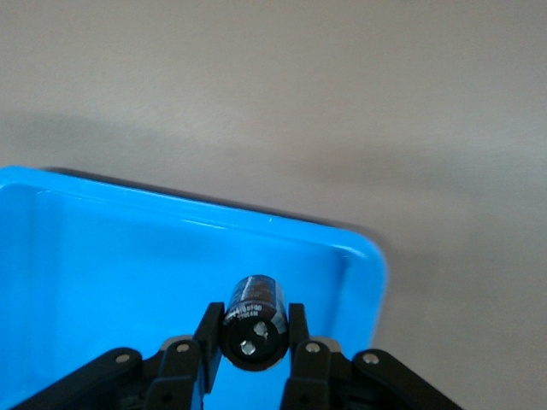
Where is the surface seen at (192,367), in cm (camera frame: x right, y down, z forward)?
(-2.7, 5.1, 10.5)

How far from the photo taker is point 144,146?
27.8 cm

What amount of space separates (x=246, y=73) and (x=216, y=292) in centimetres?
18.8

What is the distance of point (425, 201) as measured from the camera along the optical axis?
269 mm

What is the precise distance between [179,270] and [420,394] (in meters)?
0.24

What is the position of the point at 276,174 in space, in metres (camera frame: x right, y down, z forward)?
(0.000, -0.028, 0.274)

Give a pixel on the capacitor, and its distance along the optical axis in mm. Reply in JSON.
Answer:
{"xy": [254, 323], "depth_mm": 141}

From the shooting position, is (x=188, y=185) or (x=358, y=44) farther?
(x=188, y=185)

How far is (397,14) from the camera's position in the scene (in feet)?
0.81

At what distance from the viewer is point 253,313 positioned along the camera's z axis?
0.462 feet

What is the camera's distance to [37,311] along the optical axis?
0.31 m

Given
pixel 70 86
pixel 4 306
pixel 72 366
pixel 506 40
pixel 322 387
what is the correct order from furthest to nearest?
pixel 72 366
pixel 4 306
pixel 70 86
pixel 506 40
pixel 322 387

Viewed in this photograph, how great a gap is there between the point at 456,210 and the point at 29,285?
0.39m

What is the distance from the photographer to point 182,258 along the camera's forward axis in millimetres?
292

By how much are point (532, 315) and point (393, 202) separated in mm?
156

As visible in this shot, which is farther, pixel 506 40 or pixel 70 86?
pixel 70 86

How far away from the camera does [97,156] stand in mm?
283

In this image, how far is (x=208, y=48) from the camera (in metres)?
0.26
